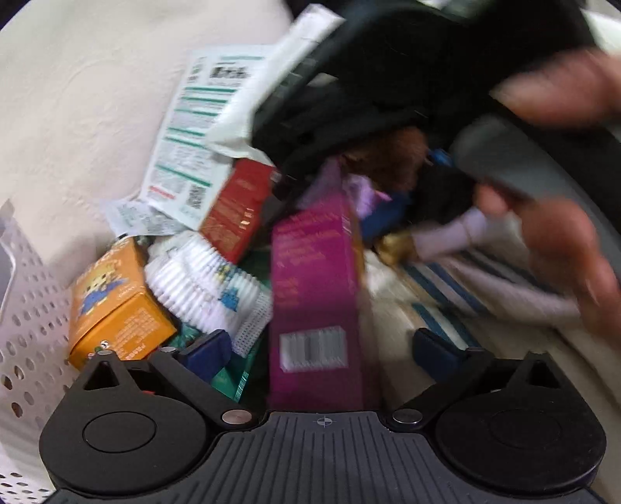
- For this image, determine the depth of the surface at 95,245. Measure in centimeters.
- 28.2 cm
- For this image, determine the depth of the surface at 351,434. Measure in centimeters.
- 5.5 cm
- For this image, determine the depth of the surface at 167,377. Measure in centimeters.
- 7.4 cm
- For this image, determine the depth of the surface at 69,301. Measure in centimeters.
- 19.1 cm
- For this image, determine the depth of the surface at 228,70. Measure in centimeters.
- 23.0 cm
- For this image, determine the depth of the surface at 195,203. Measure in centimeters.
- 25.2 cm
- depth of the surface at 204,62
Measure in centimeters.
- 24.8 cm
